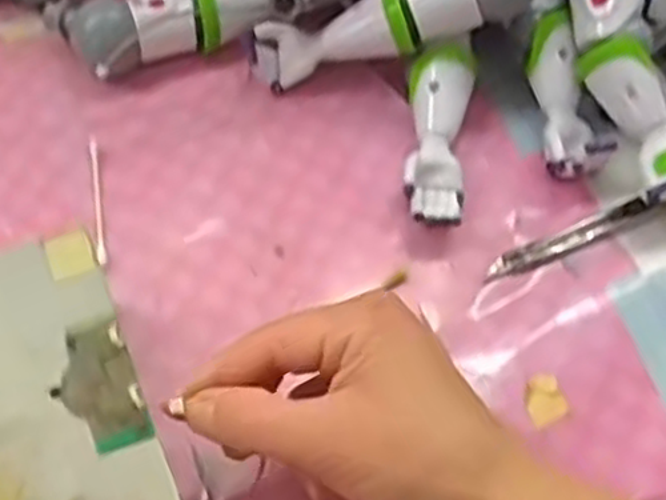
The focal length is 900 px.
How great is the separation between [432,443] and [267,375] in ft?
0.21

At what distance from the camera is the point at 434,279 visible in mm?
413

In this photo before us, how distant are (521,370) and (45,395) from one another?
197 mm

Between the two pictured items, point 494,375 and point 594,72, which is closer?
point 494,375

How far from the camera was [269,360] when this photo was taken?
12.11 inches

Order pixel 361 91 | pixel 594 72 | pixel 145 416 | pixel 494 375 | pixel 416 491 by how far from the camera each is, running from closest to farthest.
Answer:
pixel 416 491 → pixel 145 416 → pixel 494 375 → pixel 594 72 → pixel 361 91

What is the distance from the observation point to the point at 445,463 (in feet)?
0.90

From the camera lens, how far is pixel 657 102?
1.361ft

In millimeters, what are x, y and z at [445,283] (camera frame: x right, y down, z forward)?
(51, 16, 412)

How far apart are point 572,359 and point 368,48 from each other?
17.8 cm

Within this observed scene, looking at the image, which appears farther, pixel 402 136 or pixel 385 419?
pixel 402 136

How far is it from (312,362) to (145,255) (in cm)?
13.3

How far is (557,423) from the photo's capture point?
0.38 meters

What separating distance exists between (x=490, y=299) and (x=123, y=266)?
0.17m

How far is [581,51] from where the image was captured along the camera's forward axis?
0.44 metres

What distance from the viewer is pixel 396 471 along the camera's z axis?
0.28 m

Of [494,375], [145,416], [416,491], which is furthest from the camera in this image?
[494,375]

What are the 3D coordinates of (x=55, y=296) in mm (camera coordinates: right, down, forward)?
(-104, 18, 330)

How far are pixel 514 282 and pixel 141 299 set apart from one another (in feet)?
0.55

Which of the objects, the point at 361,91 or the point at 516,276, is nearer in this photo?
the point at 516,276

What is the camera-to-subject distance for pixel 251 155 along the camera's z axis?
1.452ft

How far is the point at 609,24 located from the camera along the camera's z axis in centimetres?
43.1

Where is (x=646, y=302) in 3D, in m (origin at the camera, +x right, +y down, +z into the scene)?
(0.139, 0.024, 0.407)
